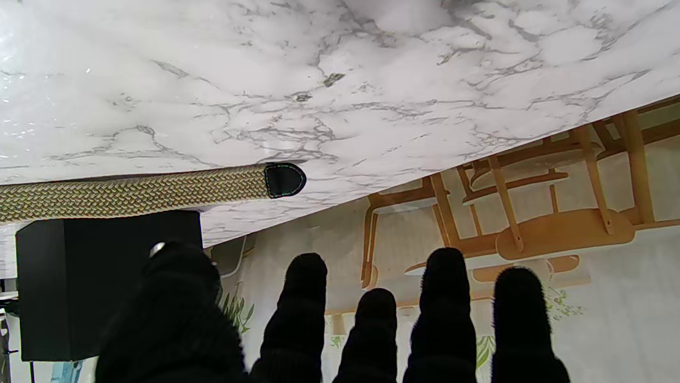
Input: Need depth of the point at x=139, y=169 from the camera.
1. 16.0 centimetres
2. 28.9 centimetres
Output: 2.
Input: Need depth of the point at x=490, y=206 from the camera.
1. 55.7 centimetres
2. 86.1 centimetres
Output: 1.
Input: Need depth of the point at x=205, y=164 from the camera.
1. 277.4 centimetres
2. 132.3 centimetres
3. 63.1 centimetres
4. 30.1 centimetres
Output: 4.
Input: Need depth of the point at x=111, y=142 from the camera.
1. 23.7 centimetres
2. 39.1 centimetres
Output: 1.
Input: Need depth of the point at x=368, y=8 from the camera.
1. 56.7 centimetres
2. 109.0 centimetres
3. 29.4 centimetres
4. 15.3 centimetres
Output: 4.
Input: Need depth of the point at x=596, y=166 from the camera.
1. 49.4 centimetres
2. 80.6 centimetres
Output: 1.
